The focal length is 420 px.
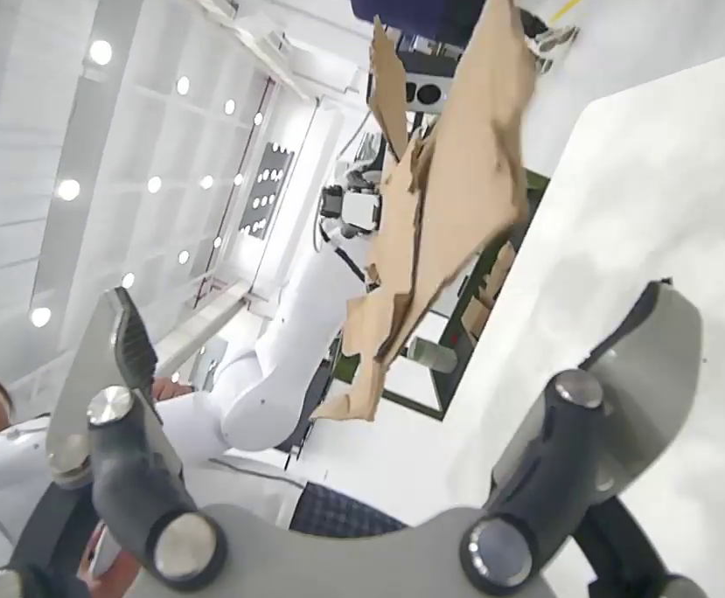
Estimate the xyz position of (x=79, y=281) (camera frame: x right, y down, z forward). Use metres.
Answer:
(-3.245, -0.180, 4.653)

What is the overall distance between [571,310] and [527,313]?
95 mm

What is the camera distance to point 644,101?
43.2cm

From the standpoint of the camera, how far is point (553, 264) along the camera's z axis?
20.47 inches

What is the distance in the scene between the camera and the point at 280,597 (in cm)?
5.4

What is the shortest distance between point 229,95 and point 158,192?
178.0 centimetres

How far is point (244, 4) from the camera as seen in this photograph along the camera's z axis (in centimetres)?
451.8

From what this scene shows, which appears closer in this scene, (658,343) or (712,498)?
(658,343)

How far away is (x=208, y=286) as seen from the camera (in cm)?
663.7

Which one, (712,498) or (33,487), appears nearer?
(712,498)

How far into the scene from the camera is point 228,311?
633.4 cm

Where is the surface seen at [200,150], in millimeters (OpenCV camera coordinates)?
(-2307, -2072, 5685)

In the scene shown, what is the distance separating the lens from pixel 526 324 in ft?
1.763

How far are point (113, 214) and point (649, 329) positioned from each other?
559.8 centimetres

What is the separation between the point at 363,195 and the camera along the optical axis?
29.7 cm

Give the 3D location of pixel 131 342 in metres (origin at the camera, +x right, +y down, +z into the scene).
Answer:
(-0.056, 0.011, 0.101)

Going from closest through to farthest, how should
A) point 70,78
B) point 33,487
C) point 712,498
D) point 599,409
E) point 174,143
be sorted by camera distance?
1. point 599,409
2. point 712,498
3. point 33,487
4. point 70,78
5. point 174,143

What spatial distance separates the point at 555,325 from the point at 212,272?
672.9cm

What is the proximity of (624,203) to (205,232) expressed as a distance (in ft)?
22.451

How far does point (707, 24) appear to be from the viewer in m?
1.212

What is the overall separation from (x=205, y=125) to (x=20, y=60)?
8.094 ft

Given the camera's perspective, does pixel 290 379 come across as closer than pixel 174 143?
Yes

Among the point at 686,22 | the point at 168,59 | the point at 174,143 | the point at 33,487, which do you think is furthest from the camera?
the point at 174,143
